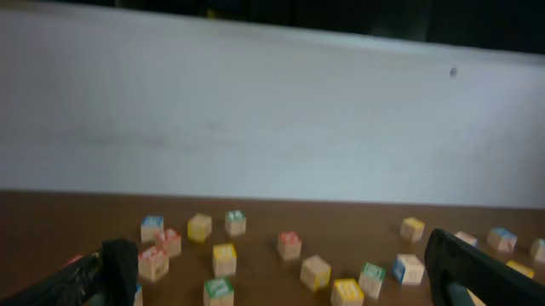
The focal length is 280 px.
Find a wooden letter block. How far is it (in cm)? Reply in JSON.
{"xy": [218, 288], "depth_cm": 34.8}
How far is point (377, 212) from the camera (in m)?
0.667
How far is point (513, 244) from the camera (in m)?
0.548
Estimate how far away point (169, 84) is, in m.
0.585
